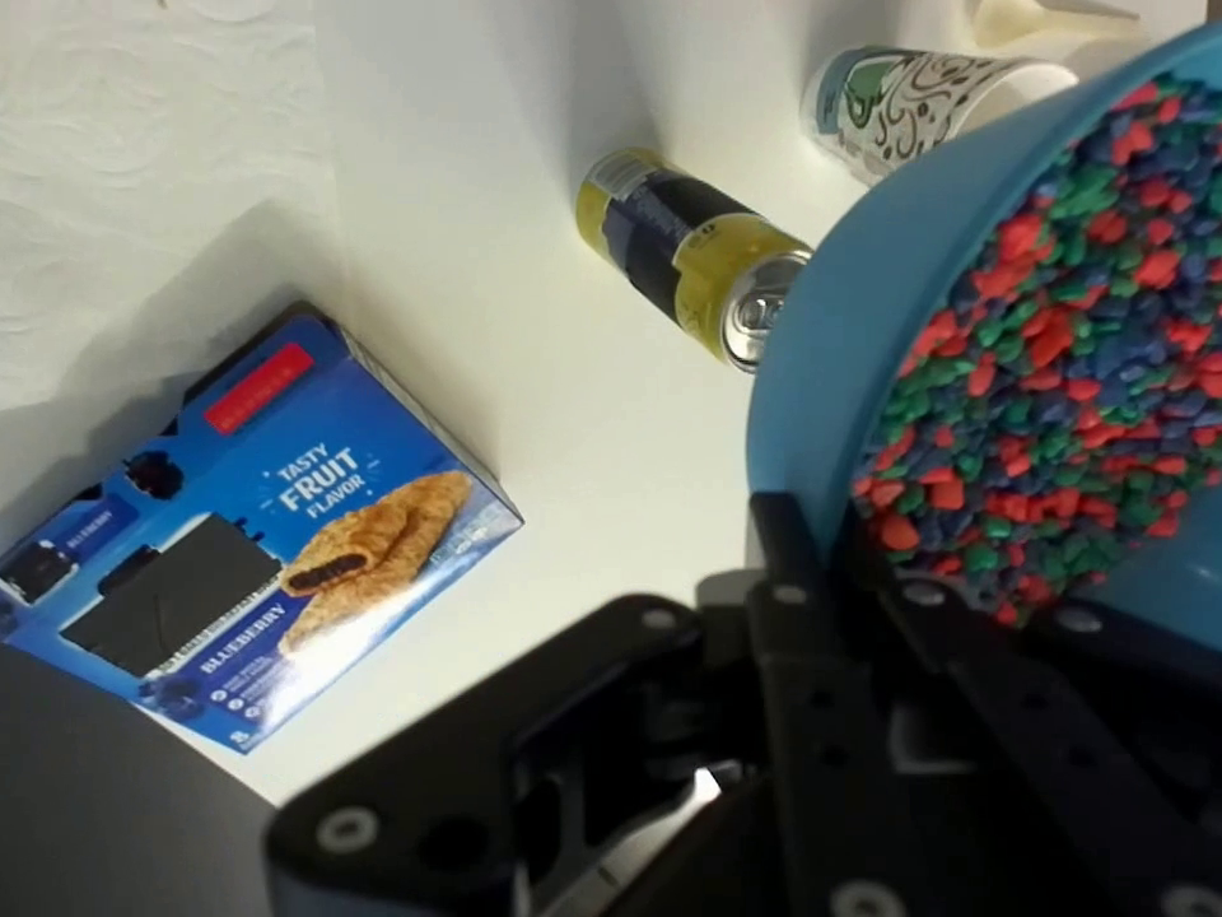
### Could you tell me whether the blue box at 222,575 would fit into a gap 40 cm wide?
Yes.

